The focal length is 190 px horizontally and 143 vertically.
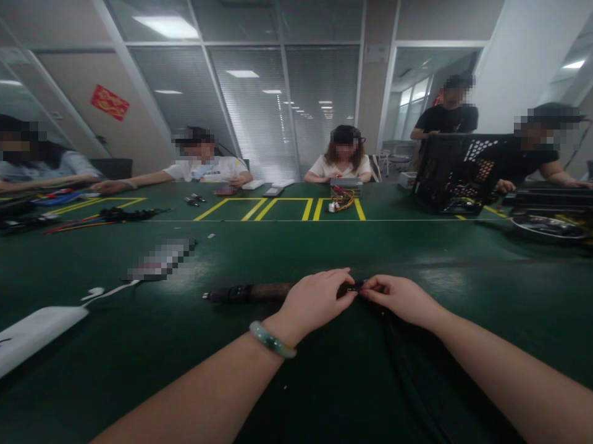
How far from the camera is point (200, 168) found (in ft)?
4.65

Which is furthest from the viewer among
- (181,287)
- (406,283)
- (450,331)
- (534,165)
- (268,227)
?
(534,165)

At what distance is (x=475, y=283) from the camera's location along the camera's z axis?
361 mm

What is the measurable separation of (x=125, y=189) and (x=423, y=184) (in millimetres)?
1549

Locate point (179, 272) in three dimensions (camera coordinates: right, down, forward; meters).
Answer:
(-0.260, 0.155, 0.502)

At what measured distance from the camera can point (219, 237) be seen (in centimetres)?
64.3

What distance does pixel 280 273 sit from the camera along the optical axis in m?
0.46

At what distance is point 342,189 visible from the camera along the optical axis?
80.8 cm

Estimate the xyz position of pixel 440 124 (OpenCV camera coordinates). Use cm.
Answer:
(123.3, -112.7, 142.1)

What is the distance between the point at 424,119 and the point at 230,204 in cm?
189.6

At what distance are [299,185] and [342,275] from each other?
1.03 m

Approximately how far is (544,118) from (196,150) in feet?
6.41

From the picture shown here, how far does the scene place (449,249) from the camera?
1.483 ft

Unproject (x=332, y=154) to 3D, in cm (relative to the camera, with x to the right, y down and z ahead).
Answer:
(23.7, -57.6, 119.2)

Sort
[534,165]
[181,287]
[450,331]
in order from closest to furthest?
[450,331]
[181,287]
[534,165]

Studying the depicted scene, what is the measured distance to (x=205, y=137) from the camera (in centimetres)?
141.2

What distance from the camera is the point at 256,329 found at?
26.0 centimetres

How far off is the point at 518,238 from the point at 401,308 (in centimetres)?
52.1

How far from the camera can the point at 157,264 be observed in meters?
0.55

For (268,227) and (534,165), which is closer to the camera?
(268,227)

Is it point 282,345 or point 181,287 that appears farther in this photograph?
point 181,287

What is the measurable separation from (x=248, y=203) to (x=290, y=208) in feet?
0.74

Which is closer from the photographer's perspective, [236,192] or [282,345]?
[282,345]
